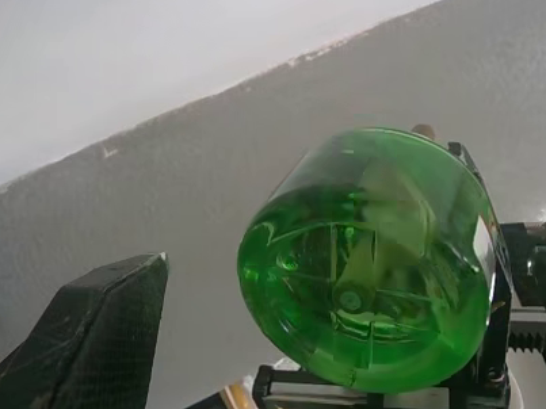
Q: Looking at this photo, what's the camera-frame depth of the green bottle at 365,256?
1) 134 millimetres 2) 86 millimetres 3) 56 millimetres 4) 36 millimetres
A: 2
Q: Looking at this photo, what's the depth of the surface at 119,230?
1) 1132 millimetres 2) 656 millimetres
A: 2
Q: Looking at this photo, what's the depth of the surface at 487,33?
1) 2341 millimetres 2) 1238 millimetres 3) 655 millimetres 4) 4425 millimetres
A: 3
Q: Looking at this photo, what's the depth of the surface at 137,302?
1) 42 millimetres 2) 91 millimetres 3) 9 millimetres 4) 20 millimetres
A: 2
